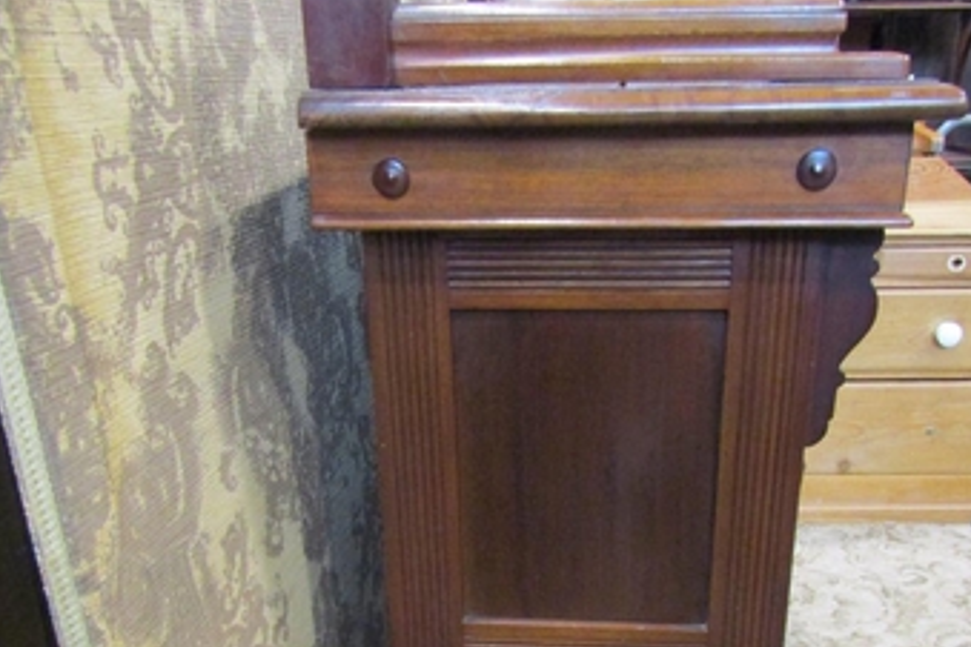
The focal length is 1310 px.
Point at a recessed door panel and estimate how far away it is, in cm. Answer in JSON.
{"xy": [588, 462], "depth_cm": 115.4}
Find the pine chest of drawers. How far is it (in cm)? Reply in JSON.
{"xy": [935, 365], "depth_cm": 309.1}
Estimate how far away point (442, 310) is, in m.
1.104
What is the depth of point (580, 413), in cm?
113.8
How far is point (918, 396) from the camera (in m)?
3.134
